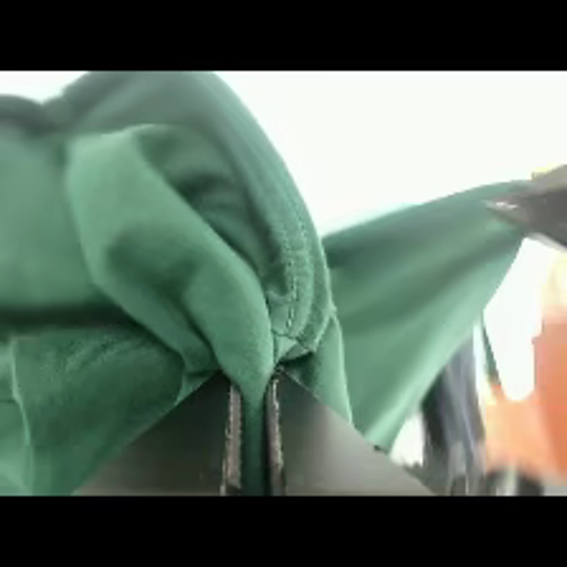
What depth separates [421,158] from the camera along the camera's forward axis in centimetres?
61.0

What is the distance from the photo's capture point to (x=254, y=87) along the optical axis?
0.546 meters

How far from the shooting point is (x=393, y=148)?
0.602 meters

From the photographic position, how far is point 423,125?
60.9 centimetres

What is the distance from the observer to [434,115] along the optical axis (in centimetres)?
61.1

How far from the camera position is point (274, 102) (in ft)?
1.834

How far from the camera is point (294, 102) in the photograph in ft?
1.869
